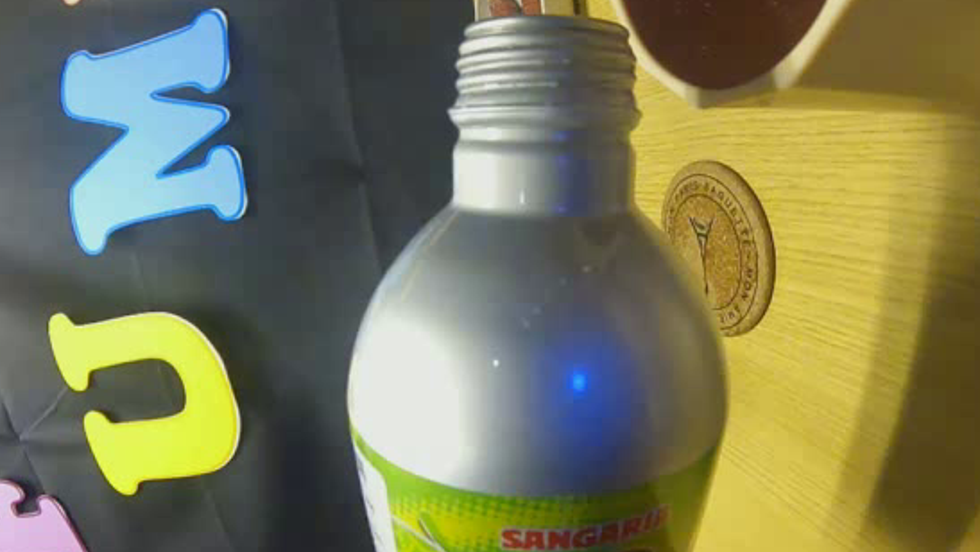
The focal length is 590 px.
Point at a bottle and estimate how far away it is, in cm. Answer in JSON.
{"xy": [536, 364], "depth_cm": 7.7}
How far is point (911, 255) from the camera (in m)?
0.18
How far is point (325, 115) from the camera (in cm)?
67.0
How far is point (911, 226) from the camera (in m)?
0.17
